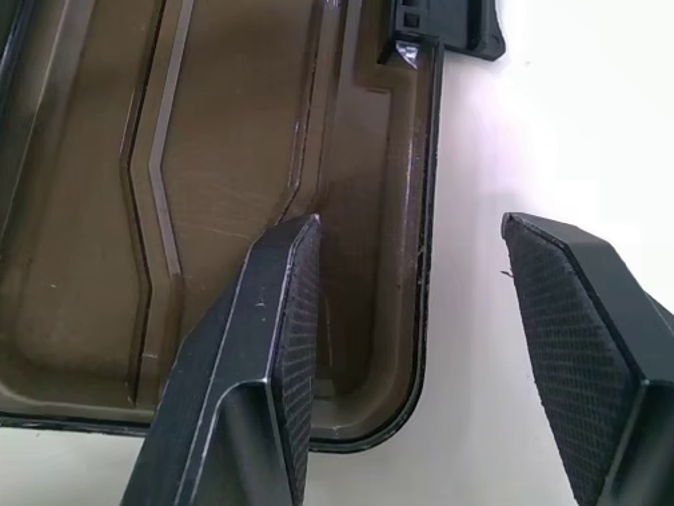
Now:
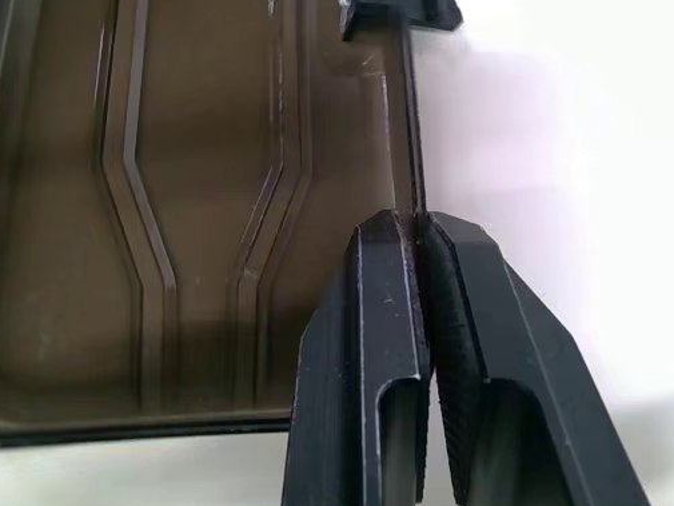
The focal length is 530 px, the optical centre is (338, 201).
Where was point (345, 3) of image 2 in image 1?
moved
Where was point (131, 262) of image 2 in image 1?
moved
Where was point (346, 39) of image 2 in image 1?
moved
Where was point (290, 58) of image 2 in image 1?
moved
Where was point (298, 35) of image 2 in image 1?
moved
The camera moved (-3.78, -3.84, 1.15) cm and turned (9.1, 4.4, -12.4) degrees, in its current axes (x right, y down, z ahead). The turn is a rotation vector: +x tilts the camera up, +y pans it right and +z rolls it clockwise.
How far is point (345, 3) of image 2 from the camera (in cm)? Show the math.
Match in image 1: it moved, so can't triangulate
Depth ≈ 11.7 cm
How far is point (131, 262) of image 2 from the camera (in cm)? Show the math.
Match in image 1: it moved, so can't triangulate
Depth ≈ 10.0 cm
